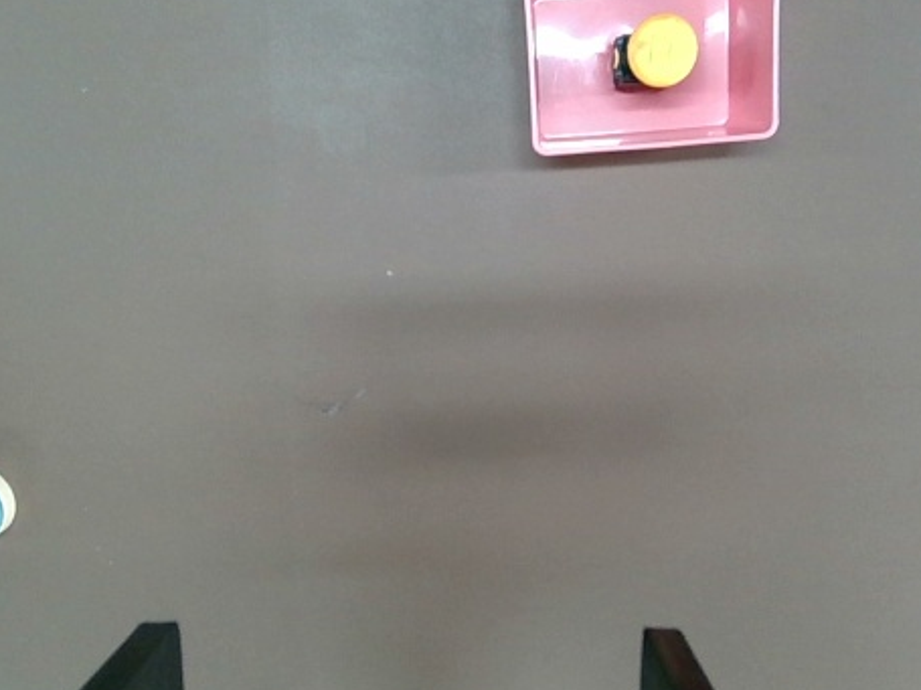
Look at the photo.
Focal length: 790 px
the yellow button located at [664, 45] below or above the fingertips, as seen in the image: above
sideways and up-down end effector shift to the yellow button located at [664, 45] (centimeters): 12.2 to the right, 20.5 up
